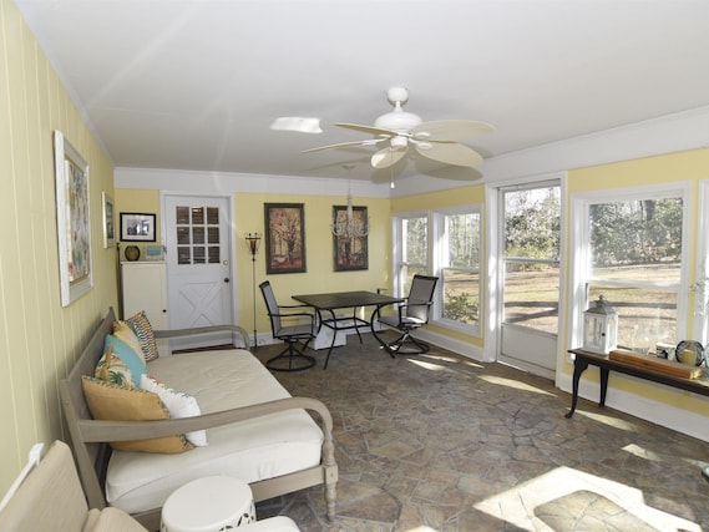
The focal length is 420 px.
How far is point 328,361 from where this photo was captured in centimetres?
514

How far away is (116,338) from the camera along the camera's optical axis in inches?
112

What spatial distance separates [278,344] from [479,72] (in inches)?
186

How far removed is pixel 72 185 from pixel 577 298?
13.5 ft

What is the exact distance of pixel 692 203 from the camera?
3.06 meters

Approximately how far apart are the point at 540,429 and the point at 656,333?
130cm

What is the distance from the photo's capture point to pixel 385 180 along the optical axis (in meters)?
6.50

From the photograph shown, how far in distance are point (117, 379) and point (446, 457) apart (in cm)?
211

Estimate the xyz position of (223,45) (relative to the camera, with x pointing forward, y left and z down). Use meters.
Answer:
(2.04, 0.63, -1.06)

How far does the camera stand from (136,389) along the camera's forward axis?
2.06 meters

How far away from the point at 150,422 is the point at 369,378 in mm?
2894

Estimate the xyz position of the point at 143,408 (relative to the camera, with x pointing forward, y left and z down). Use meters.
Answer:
(1.97, 0.97, 0.66)

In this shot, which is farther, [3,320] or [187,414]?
[187,414]

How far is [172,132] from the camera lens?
366cm

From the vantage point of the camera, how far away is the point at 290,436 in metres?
2.23

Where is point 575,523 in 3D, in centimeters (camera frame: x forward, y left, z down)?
(218, -117, 137)

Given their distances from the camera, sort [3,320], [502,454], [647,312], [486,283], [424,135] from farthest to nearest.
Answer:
1. [486,283]
2. [647,312]
3. [502,454]
4. [424,135]
5. [3,320]

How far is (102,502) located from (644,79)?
360 cm

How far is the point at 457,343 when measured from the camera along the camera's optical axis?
552cm

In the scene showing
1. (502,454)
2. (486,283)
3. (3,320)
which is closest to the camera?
(3,320)

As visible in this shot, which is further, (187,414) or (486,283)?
(486,283)

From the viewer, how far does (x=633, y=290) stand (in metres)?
3.58

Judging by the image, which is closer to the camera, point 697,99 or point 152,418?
point 152,418
